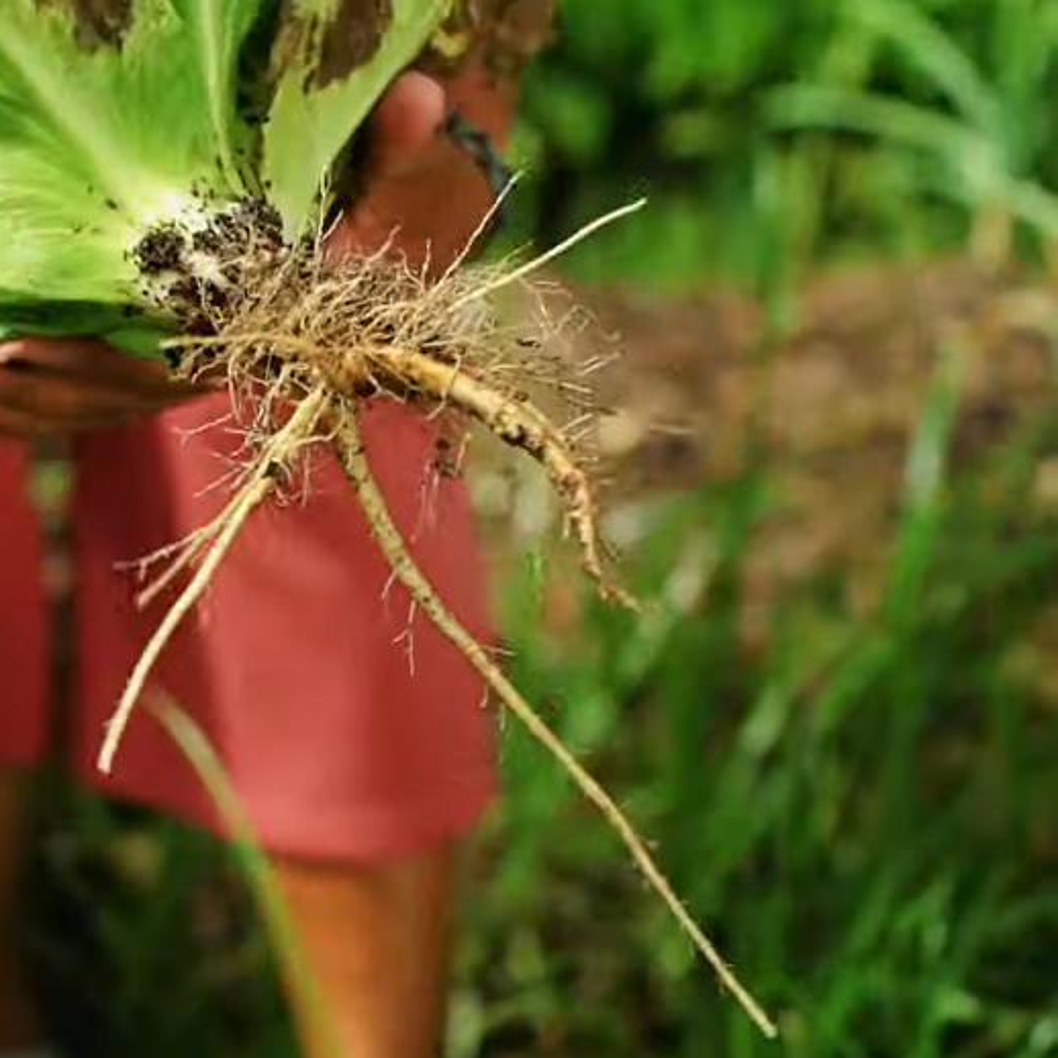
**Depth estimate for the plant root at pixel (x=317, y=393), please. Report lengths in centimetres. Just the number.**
124

